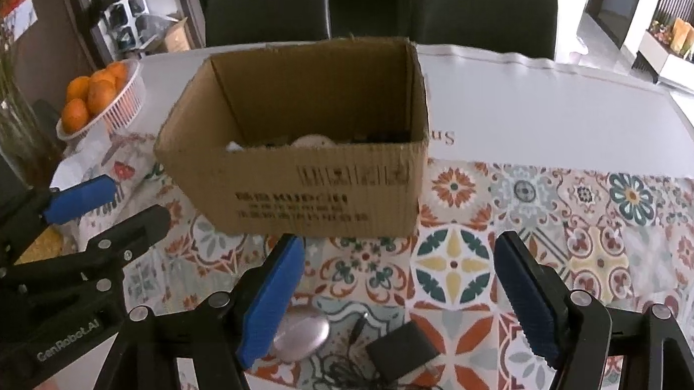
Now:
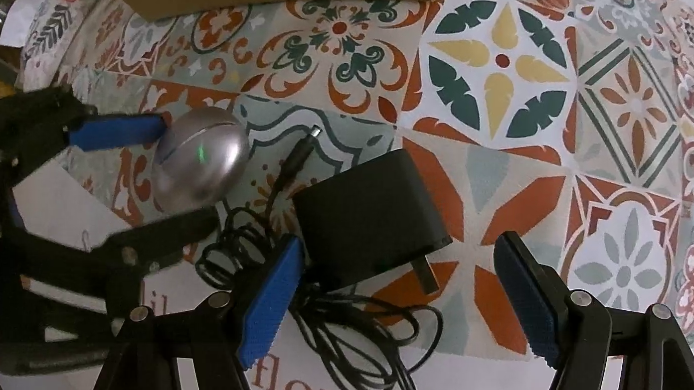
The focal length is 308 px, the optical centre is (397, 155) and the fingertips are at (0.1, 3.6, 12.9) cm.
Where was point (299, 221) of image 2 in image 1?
[371, 360]
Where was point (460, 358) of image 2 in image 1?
out of view
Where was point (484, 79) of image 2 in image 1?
[445, 276]
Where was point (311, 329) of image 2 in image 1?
out of view
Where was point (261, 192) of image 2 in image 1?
[338, 346]
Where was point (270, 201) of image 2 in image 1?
[347, 350]
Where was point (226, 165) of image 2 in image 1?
[322, 336]
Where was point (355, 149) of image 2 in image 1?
[386, 320]
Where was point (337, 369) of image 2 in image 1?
out of view
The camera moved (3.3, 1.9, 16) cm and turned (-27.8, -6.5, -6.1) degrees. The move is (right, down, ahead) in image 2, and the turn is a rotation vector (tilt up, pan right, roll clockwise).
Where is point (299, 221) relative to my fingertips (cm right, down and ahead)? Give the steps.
Match in image 1: (371, 360)
Lens distortion: too large to triangulate
Depth ≈ 11.5 cm
Right of the camera ≈ -3.8 cm
Down from the camera ≈ 2.6 cm
Offset = (right, down, depth) − fingertips = (-3.8, 2.6, 11.5) − (0.1, 3.6, 12.9) = (-3.9, -1.0, -1.4) cm
Is that point where the fingertips would close? maybe
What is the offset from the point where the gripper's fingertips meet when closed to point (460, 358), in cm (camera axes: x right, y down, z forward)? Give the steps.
Match in image 1: out of view, so can't triangulate
Depth ≈ 12.0 cm
Right of the camera ≈ 3.0 cm
Down from the camera ≈ 9.5 cm
Offset = (right, down, depth) − fingertips = (3.0, 9.5, 12.0) − (0.1, 3.6, 12.9) = (2.9, 5.9, -0.9) cm
Is that point where the fingertips would close? no
